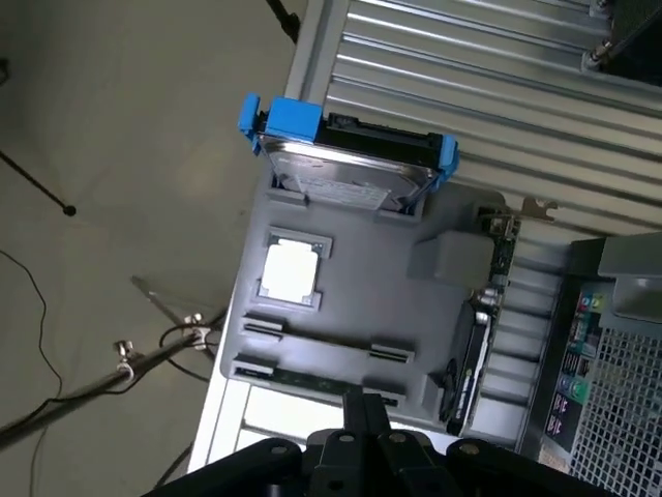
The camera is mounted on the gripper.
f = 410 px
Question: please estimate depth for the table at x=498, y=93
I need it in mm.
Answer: approximately 369 mm

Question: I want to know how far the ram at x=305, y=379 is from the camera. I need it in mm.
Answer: approximately 344 mm

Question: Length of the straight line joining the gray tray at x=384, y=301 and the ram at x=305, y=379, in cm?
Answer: approximately 9.4 cm

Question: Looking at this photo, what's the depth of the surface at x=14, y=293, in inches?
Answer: approximately 49.4 in

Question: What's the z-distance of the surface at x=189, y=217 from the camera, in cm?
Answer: approximately 125.7 cm

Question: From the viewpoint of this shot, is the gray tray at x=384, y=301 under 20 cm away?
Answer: nope

